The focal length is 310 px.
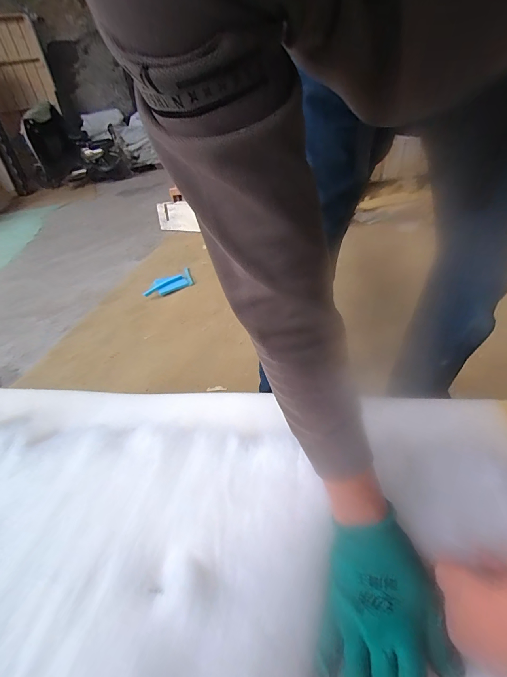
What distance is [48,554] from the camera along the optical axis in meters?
0.383

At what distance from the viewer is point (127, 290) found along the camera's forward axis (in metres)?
1.731

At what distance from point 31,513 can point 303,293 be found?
1.574 feet

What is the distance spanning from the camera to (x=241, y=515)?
15.93 inches

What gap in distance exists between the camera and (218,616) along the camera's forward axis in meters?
0.324

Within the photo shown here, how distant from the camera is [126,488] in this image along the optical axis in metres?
0.440

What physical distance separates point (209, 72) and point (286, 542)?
1.463ft

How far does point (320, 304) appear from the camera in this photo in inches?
10.14

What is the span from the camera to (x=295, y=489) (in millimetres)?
413

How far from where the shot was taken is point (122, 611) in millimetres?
334

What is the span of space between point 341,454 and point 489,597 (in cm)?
14.9

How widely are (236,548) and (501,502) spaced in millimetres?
324

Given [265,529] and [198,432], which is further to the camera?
[198,432]

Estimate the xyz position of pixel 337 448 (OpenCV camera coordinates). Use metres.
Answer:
(0.083, 0.109, 0.304)

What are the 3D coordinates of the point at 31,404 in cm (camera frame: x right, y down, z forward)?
(-44.1, 13.1, 60.6)

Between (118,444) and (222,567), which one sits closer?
(222,567)

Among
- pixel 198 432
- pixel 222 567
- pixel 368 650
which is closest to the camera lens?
pixel 368 650

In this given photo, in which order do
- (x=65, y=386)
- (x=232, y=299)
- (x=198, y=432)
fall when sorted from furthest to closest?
(x=65, y=386) > (x=198, y=432) > (x=232, y=299)

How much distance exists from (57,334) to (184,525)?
140.7 centimetres

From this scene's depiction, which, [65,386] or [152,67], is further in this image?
[65,386]

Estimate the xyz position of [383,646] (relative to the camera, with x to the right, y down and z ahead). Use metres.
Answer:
(0.120, 0.286, 0.284)

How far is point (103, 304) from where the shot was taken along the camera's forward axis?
1.658m

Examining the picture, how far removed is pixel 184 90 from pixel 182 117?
14mm
